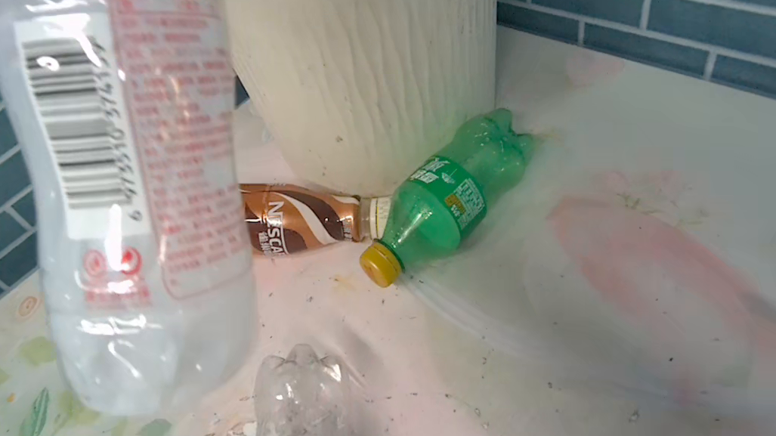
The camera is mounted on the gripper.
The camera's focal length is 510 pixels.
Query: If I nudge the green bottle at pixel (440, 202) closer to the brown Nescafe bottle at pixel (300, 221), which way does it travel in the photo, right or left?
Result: left
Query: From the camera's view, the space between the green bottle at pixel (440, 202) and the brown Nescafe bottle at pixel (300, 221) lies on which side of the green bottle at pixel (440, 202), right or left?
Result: left
